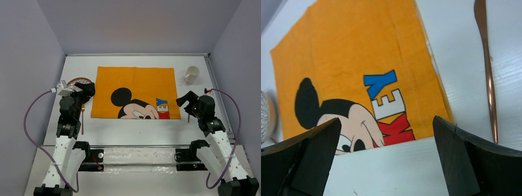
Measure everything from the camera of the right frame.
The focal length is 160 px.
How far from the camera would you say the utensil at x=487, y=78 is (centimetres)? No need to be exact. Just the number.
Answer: 22
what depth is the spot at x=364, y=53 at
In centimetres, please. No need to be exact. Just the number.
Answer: 34
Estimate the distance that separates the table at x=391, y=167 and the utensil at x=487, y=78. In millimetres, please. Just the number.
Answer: 224
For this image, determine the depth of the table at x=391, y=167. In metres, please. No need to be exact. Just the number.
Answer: 0.31
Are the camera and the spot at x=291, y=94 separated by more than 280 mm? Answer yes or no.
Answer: yes
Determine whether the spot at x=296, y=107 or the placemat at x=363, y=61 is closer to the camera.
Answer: placemat at x=363, y=61
